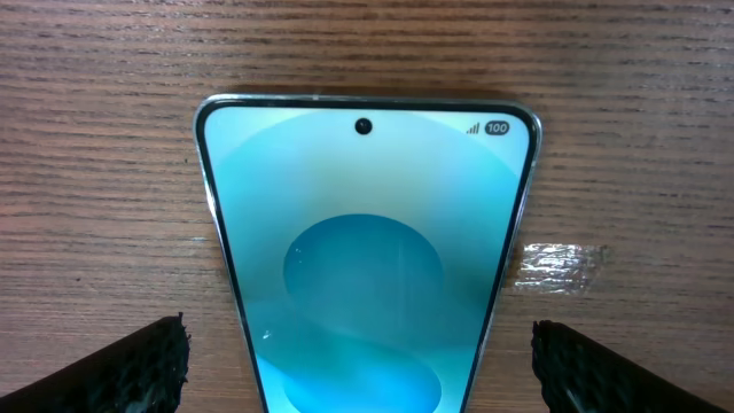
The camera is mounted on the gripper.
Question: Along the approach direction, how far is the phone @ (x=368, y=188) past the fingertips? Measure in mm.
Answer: 6 millimeters

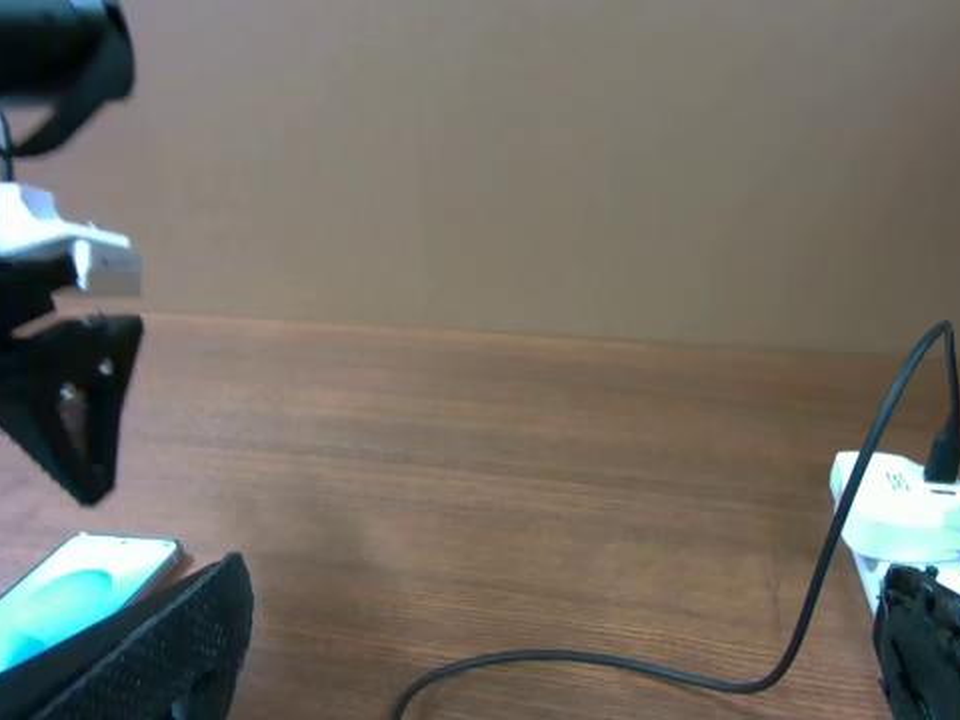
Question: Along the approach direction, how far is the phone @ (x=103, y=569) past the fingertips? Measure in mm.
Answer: 191 millimeters

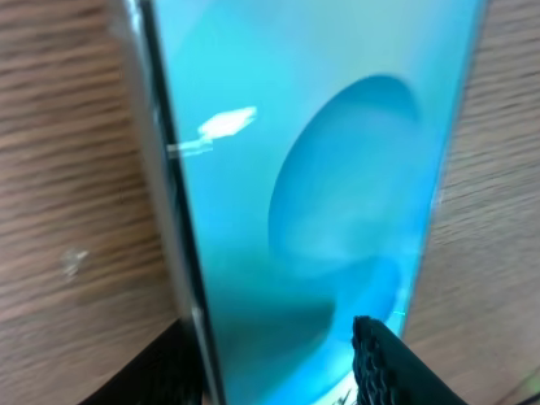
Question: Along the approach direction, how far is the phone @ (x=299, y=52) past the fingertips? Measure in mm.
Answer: 6 millimeters

